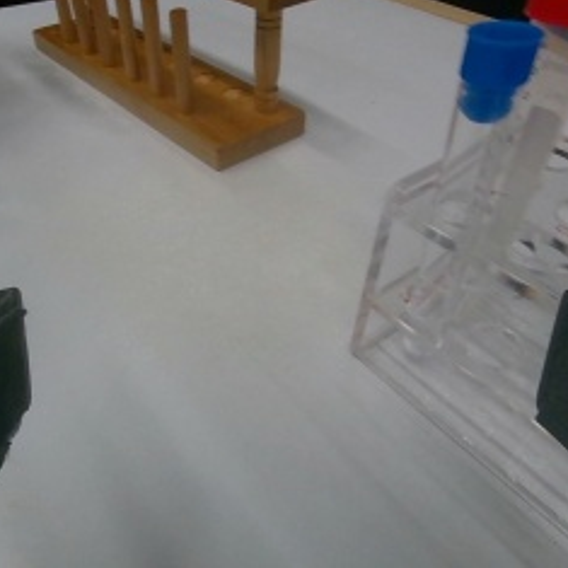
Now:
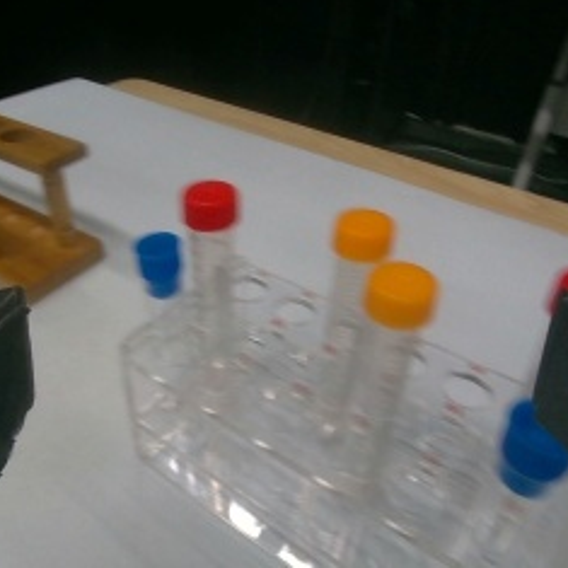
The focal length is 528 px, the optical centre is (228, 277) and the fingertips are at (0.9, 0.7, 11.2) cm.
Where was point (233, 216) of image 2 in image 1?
out of view
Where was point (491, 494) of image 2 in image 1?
out of view
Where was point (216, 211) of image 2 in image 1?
out of view
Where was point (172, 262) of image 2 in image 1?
[525, 61]
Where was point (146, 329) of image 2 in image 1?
[430, 173]
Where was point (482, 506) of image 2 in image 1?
out of view
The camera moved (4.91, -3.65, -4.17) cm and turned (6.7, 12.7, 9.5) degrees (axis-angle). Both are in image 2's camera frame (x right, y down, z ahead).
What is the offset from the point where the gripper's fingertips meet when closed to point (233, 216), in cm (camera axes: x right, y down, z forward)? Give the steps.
In image 1: out of view, so can't triangulate
Depth by eye ≈ 18.4 cm
Right of the camera = (x − centre x) × depth ÷ focal length = (233 − 228) × 18.4 ÷ 528 = 0.2 cm
Down from the camera = (y − centre y) × depth ÷ focal length = (216 − 277) × 18.4 ÷ 528 = -2.1 cm
Offset = (right, down, depth) − fingertips = (0.2, -2.1, 18.4) − (0.9, 0.7, 11.2) = (-0.7, -2.8, 7.2) cm
Is that point where the fingertips would close? no
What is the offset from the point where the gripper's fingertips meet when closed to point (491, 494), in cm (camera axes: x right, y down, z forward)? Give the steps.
In image 1: out of view, so can't triangulate
Depth by eye ≈ 15.3 cm
Right of the camera = (x − centre x) × depth ÷ focal length = (491 − 228) × 15.3 ÷ 528 = 7.6 cm
Down from the camera = (y − centre y) × depth ÷ focal length = (494 − 277) × 15.3 ÷ 528 = 6.3 cm
Offset = (right, down, depth) − fingertips = (7.6, 6.3, 15.3) − (0.9, 0.7, 11.2) = (6.7, 5.6, 4.1) cm
Is that point where the fingertips would close? no
